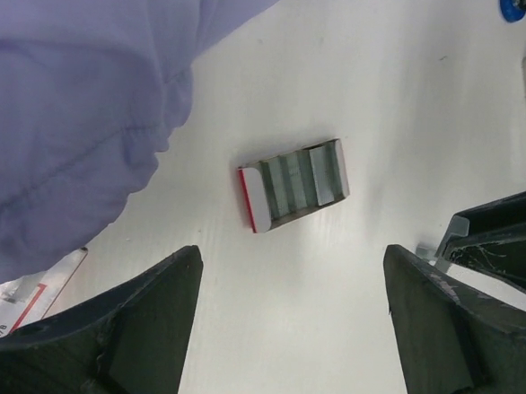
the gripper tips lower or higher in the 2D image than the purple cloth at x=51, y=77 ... lower
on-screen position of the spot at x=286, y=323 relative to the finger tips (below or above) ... below
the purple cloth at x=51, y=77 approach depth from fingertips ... 19 millimeters
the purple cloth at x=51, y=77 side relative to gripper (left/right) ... left
